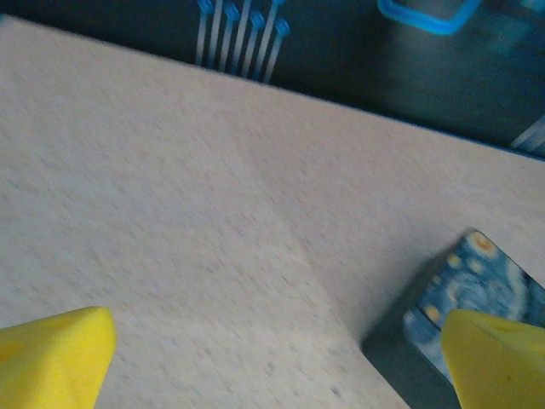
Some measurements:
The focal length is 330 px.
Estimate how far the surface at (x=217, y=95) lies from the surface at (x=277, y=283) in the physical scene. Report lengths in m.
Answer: 0.291 m.
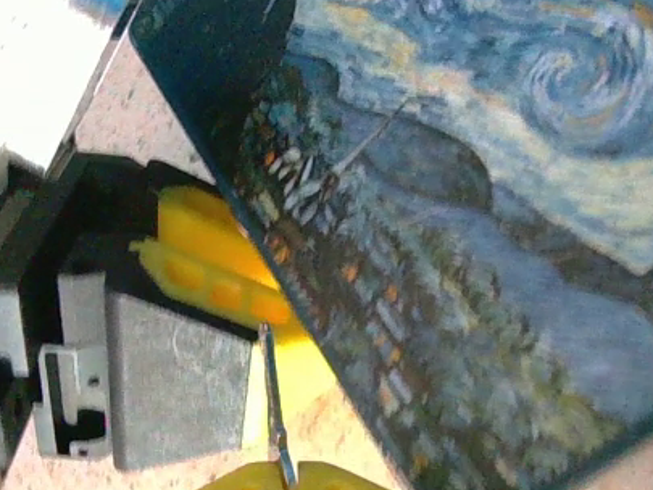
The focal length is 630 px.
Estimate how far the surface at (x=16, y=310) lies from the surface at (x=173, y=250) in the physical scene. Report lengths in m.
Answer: 0.041 m.
